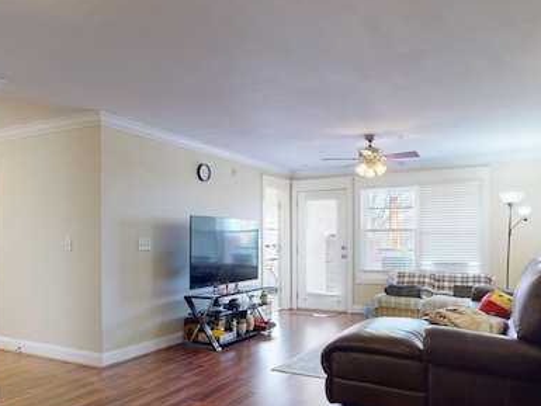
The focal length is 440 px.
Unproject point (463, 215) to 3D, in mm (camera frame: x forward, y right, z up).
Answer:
(6194, 2805, -193)

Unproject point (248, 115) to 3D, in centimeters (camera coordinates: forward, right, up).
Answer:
(426, -20, 81)

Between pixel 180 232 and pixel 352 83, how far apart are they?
9.03 ft

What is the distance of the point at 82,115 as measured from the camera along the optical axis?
4.40 m

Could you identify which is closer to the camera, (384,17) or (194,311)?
(384,17)

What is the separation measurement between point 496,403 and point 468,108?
2574 millimetres

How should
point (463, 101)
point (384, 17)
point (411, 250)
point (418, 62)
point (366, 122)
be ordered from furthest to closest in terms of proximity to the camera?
point (411, 250), point (366, 122), point (463, 101), point (418, 62), point (384, 17)

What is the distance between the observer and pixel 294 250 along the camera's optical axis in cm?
747

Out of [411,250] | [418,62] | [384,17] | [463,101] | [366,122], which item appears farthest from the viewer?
[411,250]

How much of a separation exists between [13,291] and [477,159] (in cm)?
609

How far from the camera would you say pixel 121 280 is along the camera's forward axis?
14.6 feet

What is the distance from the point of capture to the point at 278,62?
2.99 metres

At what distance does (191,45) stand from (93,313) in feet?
9.21

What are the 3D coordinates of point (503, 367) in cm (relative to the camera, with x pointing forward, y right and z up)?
(247, 140, -99)

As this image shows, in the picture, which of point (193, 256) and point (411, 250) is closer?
point (193, 256)

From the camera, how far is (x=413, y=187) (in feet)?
21.6

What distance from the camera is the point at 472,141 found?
521 cm

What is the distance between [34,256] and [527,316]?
15.2 ft

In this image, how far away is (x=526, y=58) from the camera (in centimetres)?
286

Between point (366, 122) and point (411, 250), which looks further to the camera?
point (411, 250)

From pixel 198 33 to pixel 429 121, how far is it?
2683 millimetres

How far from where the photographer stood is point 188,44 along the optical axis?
9.04 feet

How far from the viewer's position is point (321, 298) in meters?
7.18
